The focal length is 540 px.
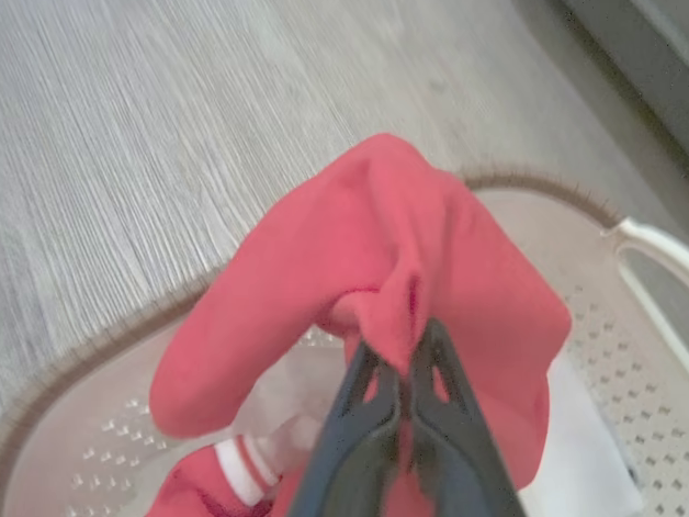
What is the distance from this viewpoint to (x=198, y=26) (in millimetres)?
461

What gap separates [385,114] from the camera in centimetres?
43.9

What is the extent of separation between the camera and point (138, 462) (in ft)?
0.918

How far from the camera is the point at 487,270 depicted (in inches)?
4.63

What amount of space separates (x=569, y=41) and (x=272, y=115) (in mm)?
280

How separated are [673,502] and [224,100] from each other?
408mm

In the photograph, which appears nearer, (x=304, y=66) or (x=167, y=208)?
(x=167, y=208)

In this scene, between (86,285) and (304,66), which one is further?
(304,66)

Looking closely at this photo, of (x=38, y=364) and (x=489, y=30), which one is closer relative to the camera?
(x=38, y=364)

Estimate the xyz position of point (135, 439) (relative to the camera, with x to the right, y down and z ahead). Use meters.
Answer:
(-0.099, 0.086, 0.267)

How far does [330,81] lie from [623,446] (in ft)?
1.134

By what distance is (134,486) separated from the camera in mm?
282

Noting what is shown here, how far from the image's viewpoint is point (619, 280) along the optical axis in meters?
0.246

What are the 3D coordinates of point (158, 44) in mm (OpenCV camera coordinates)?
(-148, -172, 454)

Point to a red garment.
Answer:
(392,239)

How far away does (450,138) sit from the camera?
0.433 metres

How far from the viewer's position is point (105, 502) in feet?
0.845

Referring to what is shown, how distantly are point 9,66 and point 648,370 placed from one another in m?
0.494
